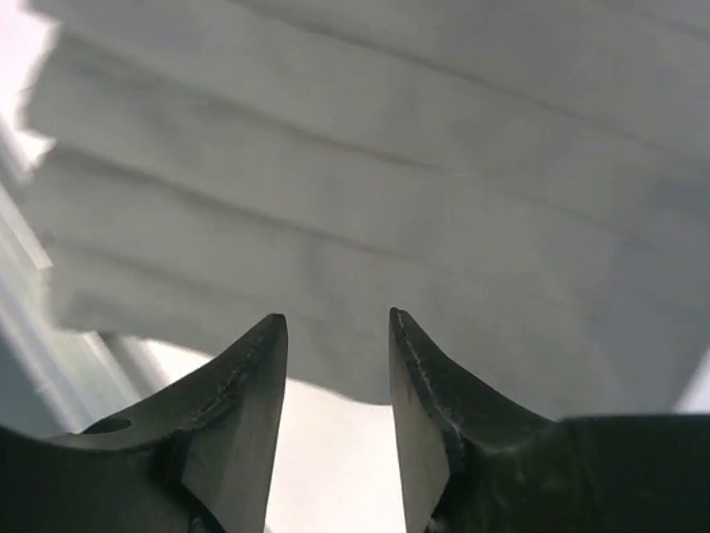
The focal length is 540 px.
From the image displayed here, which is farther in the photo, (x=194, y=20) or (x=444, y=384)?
(x=194, y=20)

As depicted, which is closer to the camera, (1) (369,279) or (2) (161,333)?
(1) (369,279)

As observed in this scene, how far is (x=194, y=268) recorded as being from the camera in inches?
13.25

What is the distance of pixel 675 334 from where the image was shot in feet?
0.76

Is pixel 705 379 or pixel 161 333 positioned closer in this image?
pixel 705 379

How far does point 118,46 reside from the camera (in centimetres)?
31.3

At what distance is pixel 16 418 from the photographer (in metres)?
0.47

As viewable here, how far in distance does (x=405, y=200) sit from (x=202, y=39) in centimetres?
14.3

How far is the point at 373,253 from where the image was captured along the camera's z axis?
11.08 inches

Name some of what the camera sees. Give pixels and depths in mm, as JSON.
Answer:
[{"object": "pleated skirt", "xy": [434, 169], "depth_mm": 255}]

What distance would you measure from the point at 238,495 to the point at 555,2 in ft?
0.71

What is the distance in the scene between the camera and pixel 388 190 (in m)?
0.27

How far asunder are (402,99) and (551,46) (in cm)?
6.9

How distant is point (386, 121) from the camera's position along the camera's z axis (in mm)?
258

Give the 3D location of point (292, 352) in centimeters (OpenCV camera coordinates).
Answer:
(-3.7, 5.1, 32.1)

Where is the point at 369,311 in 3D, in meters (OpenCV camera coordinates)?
(0.008, 0.025, 0.292)

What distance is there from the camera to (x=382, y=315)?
0.951ft

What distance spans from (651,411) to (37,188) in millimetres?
394
